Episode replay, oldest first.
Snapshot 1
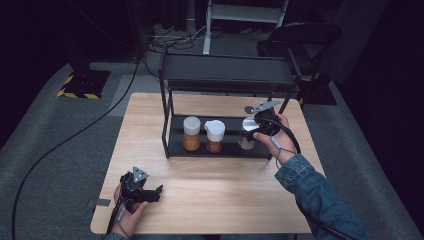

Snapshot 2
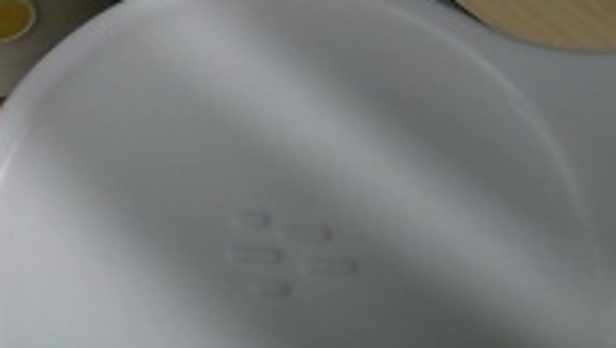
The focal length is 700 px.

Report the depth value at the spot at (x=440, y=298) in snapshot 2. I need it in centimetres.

6.9 cm.

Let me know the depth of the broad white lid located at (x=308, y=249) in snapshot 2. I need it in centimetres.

Estimated at 6.9 cm.

